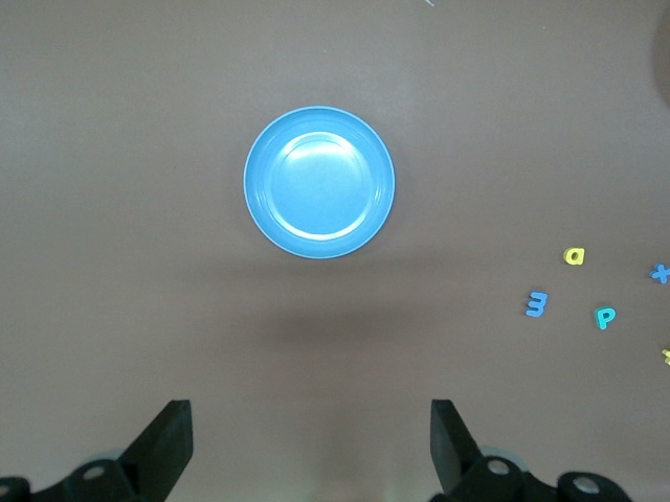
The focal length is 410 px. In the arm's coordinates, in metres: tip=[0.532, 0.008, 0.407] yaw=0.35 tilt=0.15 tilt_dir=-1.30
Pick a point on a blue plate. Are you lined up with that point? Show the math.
Blue plate: at (319, 178)
Spot straight below the gripper: (333, 232)
Gap right in the image ≈ -0.018 m
Gap up in the image ≈ 0.074 m
Image right, in the arm's axes = (cos(yaw), sin(yaw)) = (cos(0.35), sin(0.35)) = (0.939, 0.343)
Image up, in the arm's axes = (-sin(yaw), cos(yaw)) = (-0.343, 0.939)
Move = gap right × image right + gap up × image up = -0.018 × (0.939, 0.343) + 0.074 × (-0.343, 0.939) = (-0.042, 0.063) m
New position = tip + move = (0.532, 0.008) + (-0.042, 0.063) = (0.490, 0.071) m
Length of the move = √((-0.042)² + 0.063²) = 0.076 m
Lined up (within 0.02 m)? 0.076 ≥ 0.02, so no
